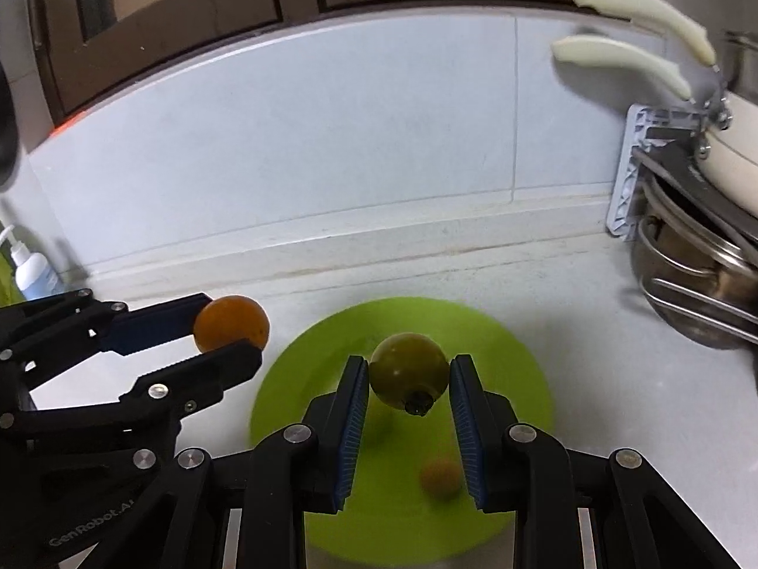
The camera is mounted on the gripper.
A gripper closing on the dull green fruit seen at (408, 371) needs an opening of about 0.027 metres.
Along the camera's viewing axis, the dull green fruit seen at (408, 371) is 0.115 metres out.
Judging by eye, the yellow fruit seen at (229, 318) is 0.135 metres from the camera.
